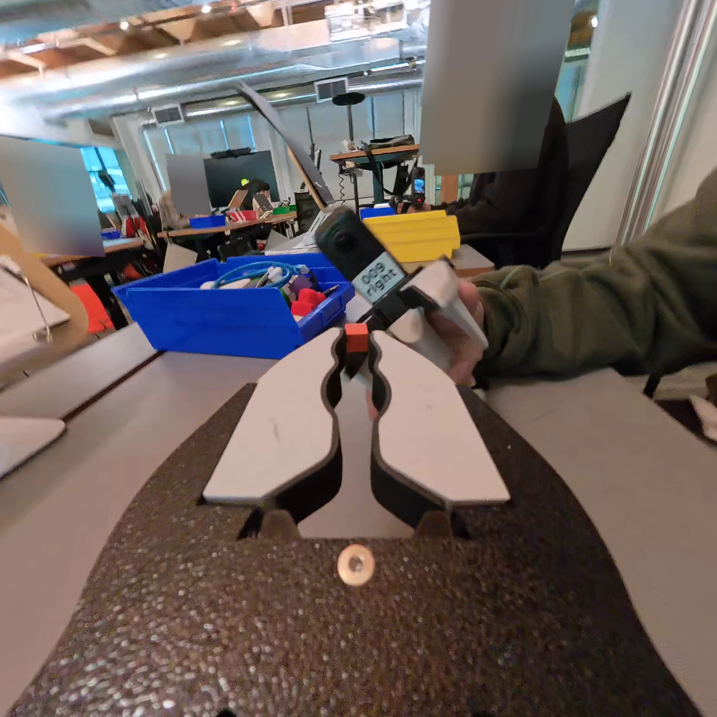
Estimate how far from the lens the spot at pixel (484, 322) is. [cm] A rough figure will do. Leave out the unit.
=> 30
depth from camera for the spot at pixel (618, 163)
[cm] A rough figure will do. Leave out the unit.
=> 308
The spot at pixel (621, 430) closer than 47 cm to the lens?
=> Yes.
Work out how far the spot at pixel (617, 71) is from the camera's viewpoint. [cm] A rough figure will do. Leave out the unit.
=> 277
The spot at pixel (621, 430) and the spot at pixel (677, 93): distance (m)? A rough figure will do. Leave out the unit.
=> 4.18
